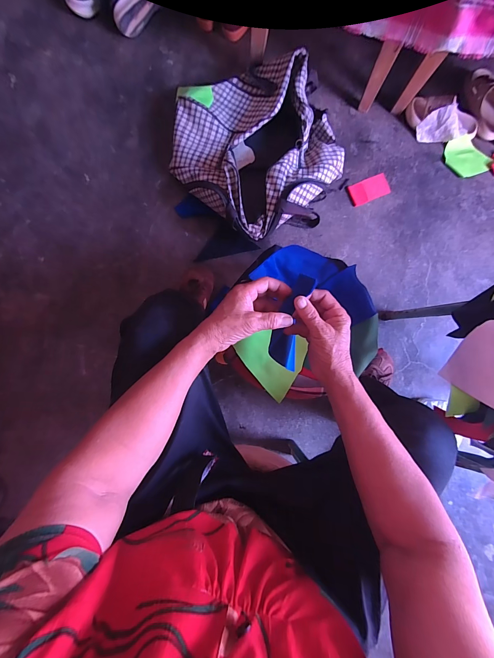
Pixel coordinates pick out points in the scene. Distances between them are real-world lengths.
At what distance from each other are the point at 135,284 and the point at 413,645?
0.81m

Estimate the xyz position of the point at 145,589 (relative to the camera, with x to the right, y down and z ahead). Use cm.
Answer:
(-8.1, 20.8, 23.3)

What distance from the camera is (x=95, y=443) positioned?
0.961 ft

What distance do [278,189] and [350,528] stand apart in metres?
0.73

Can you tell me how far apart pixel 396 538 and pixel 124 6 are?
4.261ft

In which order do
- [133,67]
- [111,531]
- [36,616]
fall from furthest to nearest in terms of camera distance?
[133,67] → [111,531] → [36,616]

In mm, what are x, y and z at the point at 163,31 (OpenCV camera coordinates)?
(-249, -885, 867)

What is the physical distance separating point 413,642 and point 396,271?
81.5 centimetres

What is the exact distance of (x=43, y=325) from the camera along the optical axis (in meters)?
0.75

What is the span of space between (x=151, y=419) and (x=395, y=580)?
0.30m

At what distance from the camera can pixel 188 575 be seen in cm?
24.4

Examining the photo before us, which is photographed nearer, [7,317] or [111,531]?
[111,531]

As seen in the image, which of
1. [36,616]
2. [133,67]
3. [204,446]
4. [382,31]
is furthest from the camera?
[133,67]

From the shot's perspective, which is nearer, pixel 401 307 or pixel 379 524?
pixel 379 524

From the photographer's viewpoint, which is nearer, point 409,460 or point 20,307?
point 409,460

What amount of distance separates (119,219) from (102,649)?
0.85 m

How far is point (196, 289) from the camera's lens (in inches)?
29.68

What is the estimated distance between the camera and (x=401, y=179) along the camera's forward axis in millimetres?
894

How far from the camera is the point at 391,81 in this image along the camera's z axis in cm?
91.0

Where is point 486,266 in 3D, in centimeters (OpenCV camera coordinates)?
(72.3, -18.9, 88.1)

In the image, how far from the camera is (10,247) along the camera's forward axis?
2.511 ft

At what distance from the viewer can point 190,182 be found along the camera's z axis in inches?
31.34

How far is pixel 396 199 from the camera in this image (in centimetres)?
89.0
